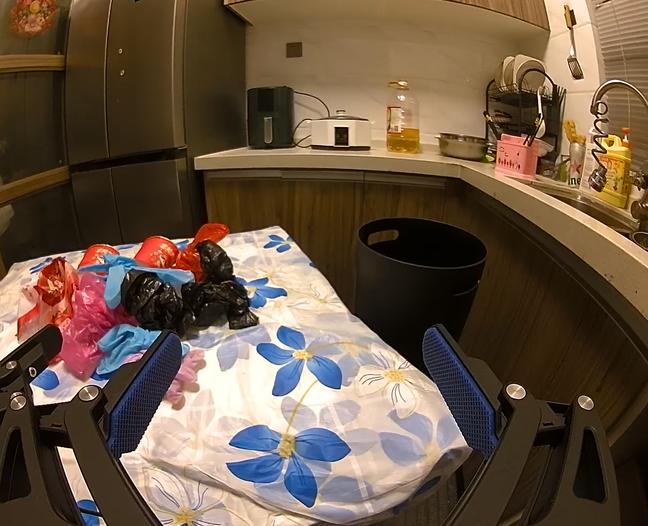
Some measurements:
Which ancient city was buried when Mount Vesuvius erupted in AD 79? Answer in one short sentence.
Pompeii was buried by the eruption.
Is the L-shaped counter at (403, 160) more remote from the camera than the black bin at (420, 271)?
yes
Work out how far point (450, 231) is from the camera's viewpoint. Measure in millimeters. Roughly is fine. Number only.
535
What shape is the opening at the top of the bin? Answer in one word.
Round
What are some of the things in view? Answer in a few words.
Fridge, bin, plastic bags, table, sink, dishes
Need depth of point (280, 38) from the camera. Measure in millimeters. Roughly is fine. Number only.
1226
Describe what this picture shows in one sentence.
Two gripper jaws reach into a kitchen where crumpled plastic bags lie on a table with a flowered cover, near a bin and a curved counter.
